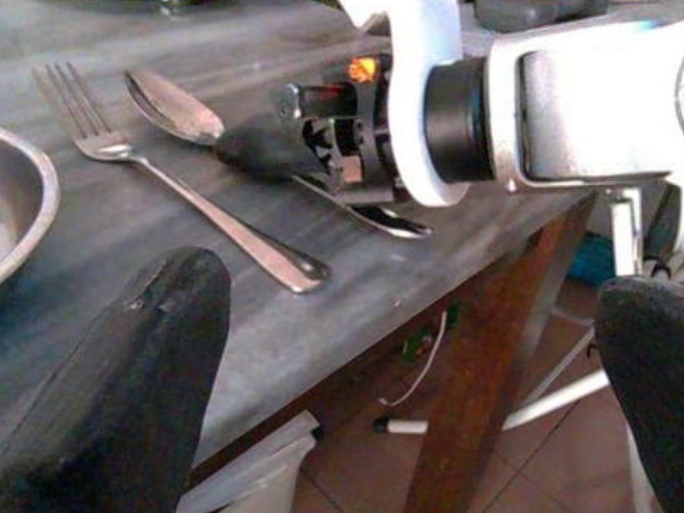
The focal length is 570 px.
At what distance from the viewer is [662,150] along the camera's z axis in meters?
0.164

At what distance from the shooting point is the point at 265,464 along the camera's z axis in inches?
27.04

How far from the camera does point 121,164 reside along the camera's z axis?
0.269 metres

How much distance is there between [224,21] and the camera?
495 mm

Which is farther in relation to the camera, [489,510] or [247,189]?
[489,510]

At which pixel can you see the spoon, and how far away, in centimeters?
(174, 105), 29.5 centimeters

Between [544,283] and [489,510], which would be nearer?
[544,283]

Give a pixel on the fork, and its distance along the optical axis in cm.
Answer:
(174,184), 25.3 cm

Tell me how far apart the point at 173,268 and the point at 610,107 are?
0.471 ft

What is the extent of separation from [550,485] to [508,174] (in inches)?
35.62

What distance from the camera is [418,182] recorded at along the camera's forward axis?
204 millimetres

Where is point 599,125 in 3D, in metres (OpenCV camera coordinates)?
(0.080, -0.041, 0.171)

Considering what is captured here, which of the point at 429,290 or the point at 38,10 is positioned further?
the point at 38,10

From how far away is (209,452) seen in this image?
164mm

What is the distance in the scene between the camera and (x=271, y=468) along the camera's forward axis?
0.705 metres

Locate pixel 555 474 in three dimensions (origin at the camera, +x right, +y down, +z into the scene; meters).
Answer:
(0.368, 0.375, 0.953)

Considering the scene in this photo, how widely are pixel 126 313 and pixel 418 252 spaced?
16.7 cm

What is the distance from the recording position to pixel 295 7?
0.558 metres

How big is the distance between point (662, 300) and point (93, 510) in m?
0.078
